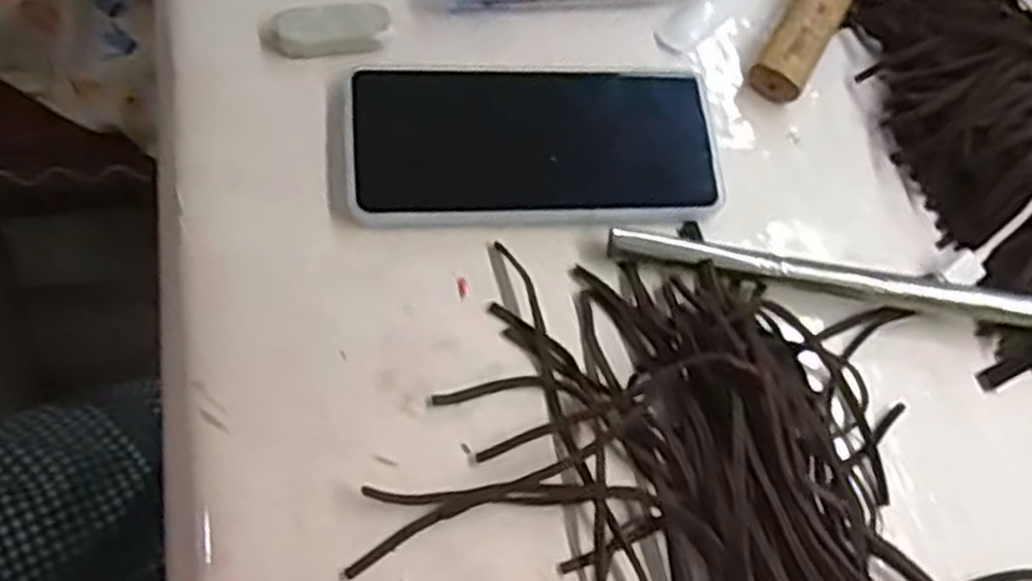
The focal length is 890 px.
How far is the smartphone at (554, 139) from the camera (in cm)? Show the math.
Edges: (344, 146), (715, 149)
True size across the line of sight ≈ 16.4 cm
Size in pixels = √((715 - 344)² + (149 - 146)²) = 371 px
Depth = focal length × true size / size in pixels = 890 × 16.4 / 371 = 39.3 cm
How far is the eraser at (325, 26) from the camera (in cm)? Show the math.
Edges: (260, 35), (391, 26)
True size across the line of sight ≈ 6.0 cm
Size in pixels = √((391 - 260)² + (35 - 26)²) = 131 px
Depth = focal length × true size / size in pixels = 890 × 6.0 / 131 = 40.8 cm
